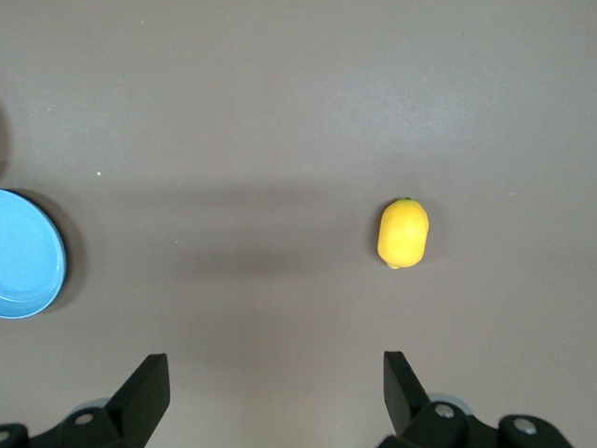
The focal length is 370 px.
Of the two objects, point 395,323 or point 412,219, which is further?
point 395,323

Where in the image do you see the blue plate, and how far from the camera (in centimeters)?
(25, 253), 54.3 centimeters

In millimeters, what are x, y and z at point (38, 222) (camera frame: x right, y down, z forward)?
(-378, -3, 526)

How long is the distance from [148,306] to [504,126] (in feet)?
1.811

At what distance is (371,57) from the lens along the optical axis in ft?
1.466

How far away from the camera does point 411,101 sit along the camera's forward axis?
0.453m

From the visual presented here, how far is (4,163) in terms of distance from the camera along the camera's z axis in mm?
528

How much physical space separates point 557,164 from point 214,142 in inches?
17.31

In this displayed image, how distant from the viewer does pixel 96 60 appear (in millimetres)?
483

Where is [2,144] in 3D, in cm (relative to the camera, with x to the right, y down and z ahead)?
(-42.5, -11.4, 52.2)

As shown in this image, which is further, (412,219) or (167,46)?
(167,46)

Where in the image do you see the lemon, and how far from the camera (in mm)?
(404, 233), 435 mm

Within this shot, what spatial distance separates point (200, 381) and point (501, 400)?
1.488ft

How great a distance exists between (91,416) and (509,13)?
0.534m

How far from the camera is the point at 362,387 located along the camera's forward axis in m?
0.544

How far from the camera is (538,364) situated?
508 mm

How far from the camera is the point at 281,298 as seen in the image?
20.77 inches

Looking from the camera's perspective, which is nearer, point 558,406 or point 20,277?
point 558,406

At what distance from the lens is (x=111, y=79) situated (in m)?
0.486
